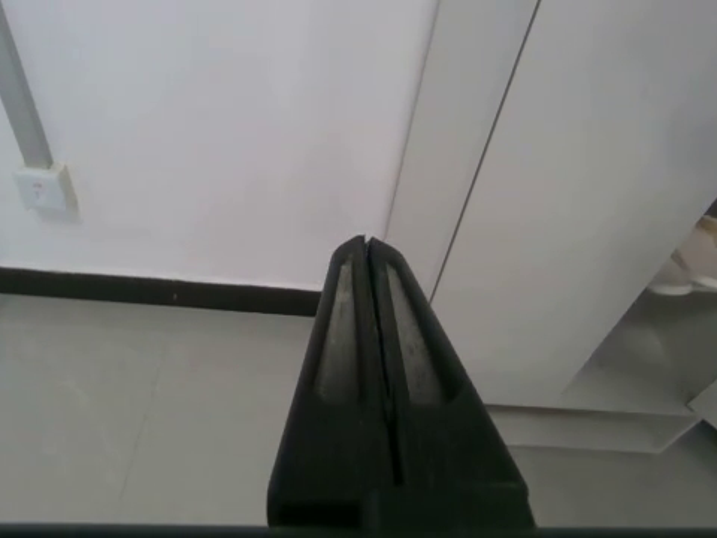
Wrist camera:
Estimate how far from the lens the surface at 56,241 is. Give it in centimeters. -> 73.5
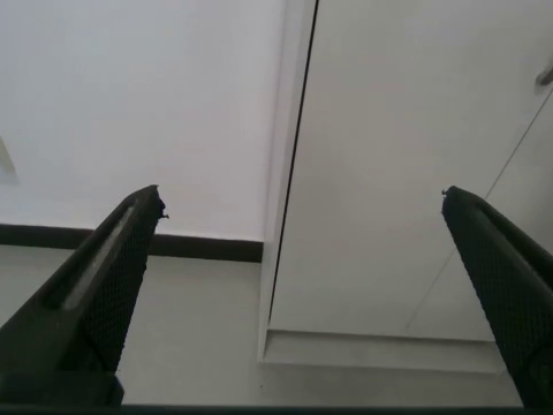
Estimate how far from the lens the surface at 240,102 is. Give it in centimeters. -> 60.4
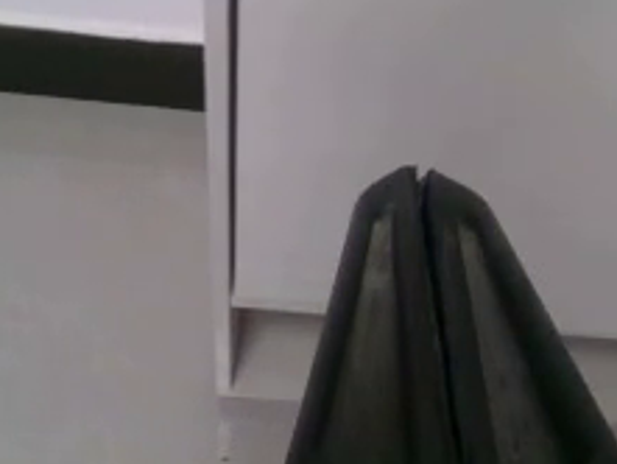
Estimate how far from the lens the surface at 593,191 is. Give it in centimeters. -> 38.2
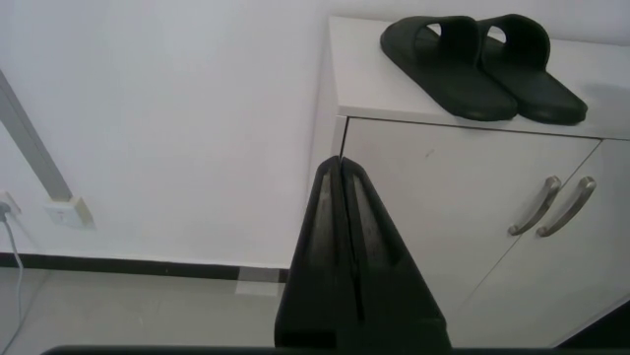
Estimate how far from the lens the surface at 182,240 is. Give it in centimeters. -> 75.2
